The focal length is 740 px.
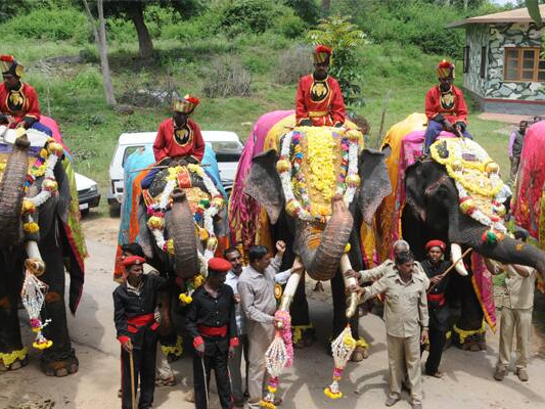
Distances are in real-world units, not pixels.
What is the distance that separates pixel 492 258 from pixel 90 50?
2639cm

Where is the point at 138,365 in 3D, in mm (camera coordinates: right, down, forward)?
(-1149, 1382, 6414)

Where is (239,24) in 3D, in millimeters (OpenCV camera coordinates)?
(-1618, -8936, 36890)

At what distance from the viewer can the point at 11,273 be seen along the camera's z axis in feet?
24.1

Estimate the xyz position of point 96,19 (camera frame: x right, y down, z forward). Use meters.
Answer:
(-7.84, -8.23, 33.37)

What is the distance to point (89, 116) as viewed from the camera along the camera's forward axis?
22.6 m

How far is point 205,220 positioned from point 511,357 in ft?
12.2

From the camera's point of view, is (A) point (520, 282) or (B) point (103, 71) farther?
(B) point (103, 71)

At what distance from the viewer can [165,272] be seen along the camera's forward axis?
729cm

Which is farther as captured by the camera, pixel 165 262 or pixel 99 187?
pixel 99 187

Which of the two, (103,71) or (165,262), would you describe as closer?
(165,262)

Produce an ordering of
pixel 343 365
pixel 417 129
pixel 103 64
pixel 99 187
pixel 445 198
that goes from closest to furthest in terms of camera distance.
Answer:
1. pixel 343 365
2. pixel 445 198
3. pixel 417 129
4. pixel 99 187
5. pixel 103 64

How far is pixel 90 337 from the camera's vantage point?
8581 mm

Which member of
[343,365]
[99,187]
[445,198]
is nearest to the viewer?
[343,365]

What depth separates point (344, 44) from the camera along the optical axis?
14.5 m

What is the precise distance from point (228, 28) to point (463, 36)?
1219cm

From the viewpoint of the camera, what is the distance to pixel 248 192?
24.1 ft

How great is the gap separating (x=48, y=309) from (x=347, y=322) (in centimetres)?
300

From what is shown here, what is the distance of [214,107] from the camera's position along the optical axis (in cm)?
2441

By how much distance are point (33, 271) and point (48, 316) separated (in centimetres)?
93

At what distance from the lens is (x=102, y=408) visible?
6.77 meters

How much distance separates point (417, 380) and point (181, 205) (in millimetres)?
2679

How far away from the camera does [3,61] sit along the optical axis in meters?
7.67
